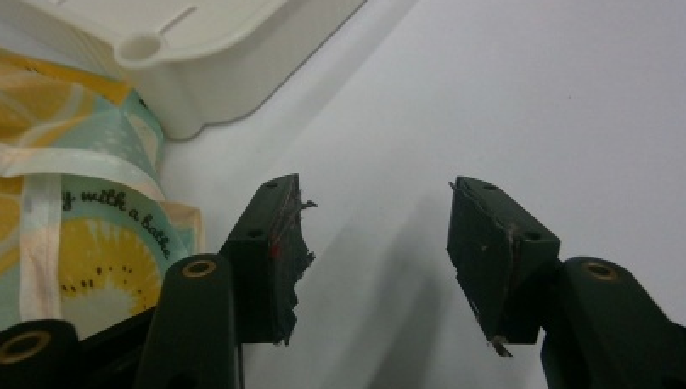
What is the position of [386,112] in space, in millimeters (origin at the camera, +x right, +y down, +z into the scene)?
(18, -34, 152)

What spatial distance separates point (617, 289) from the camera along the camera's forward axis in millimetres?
62

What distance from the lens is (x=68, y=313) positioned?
0.07 meters

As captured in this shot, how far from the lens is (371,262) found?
12.0cm

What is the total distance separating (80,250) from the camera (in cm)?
8.3

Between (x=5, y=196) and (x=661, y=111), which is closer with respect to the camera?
(x=5, y=196)

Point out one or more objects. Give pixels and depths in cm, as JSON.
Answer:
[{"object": "cloth", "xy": [77, 236], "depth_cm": 8.4}]

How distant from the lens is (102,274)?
3.33 inches

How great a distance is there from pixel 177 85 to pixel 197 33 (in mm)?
66

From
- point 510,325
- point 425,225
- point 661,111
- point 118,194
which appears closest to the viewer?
point 510,325

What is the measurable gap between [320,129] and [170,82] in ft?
0.18

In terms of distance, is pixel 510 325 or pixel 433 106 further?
pixel 433 106

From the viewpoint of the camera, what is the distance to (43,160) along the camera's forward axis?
8.0cm

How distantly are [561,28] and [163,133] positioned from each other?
19.0 centimetres

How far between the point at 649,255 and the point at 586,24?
4.86 inches

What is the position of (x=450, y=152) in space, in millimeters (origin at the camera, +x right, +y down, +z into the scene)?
(41, -16, 142)

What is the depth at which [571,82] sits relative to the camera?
0.16 metres

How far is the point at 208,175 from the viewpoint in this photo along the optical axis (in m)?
0.14
